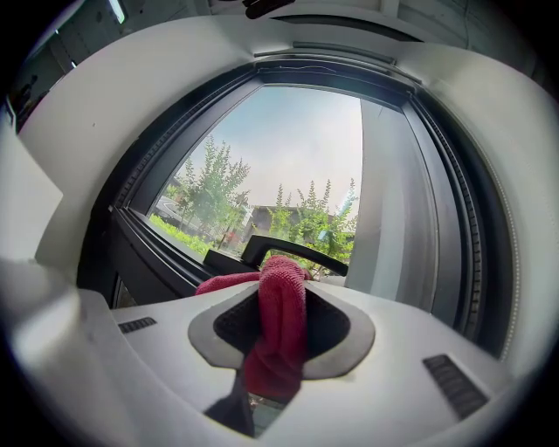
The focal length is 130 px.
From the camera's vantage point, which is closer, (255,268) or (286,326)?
(286,326)

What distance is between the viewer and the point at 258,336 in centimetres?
7.8

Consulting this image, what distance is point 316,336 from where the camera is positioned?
7.0 cm

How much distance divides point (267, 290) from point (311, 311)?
0.034m

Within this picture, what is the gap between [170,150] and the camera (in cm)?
25.9

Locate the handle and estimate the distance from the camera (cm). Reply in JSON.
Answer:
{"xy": [299, 249], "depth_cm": 15.5}

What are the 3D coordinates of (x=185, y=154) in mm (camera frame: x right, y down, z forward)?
(-276, -187, 309)

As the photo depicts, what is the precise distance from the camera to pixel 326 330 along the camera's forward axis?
65 millimetres

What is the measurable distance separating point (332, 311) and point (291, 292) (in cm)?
2.7

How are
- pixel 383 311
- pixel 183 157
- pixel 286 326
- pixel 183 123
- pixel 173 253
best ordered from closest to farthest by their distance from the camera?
pixel 383 311, pixel 286 326, pixel 173 253, pixel 183 123, pixel 183 157

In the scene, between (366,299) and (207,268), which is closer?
(366,299)

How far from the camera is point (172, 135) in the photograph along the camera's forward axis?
0.803 feet

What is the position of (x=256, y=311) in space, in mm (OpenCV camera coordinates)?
(-17, 62, 79)

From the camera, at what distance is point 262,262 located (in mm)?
158

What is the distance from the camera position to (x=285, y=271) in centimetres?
8.6

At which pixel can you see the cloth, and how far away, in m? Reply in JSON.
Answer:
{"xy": [280, 324], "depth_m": 0.071}

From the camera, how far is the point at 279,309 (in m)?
0.073

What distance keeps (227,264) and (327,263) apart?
118 mm

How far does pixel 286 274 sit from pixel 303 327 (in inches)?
1.51
